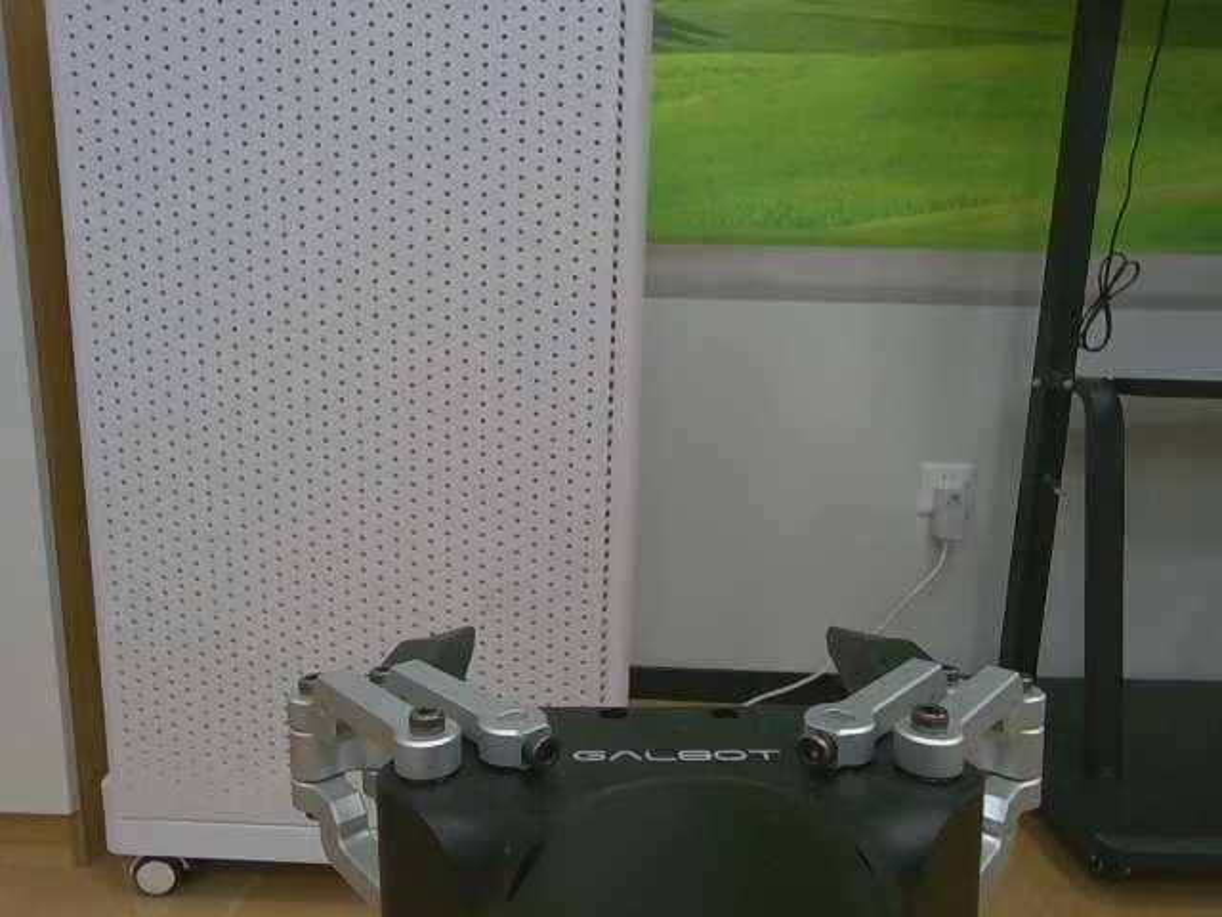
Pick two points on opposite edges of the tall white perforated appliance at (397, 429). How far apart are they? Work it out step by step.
Real span ≈ 54.2 cm
Edges: (83, 429), (632, 429)
Span in the image = 632 − 83 = 549 px
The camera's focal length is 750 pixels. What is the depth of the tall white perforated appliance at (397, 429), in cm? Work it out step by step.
Depth = focal length × real span ÷ span in the image = 750 × 54.2 ÷ 549 = 74.0 cm
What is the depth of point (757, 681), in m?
1.303
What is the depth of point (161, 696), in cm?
77.9
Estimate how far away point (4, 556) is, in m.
0.782
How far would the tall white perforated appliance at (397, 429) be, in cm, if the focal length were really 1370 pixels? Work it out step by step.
Depth = focal length × real span ÷ span in the image = 1370 × 54.2 ÷ 549 = 135.3 cm
